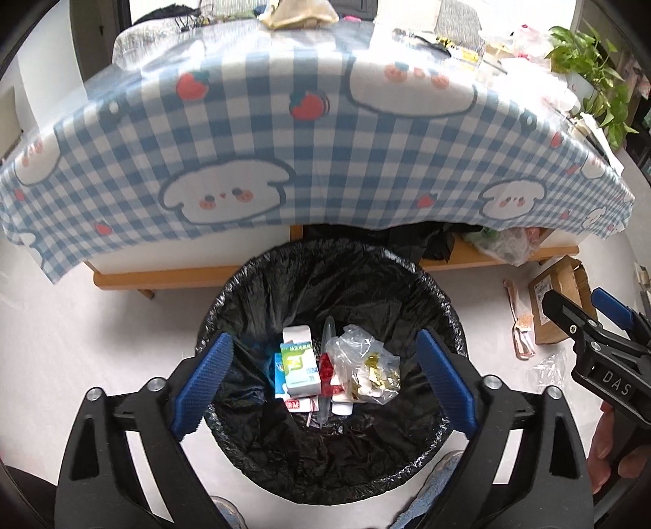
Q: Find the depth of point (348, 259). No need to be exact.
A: 12 in
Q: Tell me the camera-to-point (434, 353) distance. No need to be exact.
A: 4 in
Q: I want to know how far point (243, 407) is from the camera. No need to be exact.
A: 9 in
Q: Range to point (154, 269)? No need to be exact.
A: 14 in
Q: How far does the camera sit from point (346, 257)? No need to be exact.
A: 12 in
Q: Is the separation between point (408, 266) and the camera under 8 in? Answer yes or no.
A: No
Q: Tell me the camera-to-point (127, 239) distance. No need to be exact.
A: 9 in
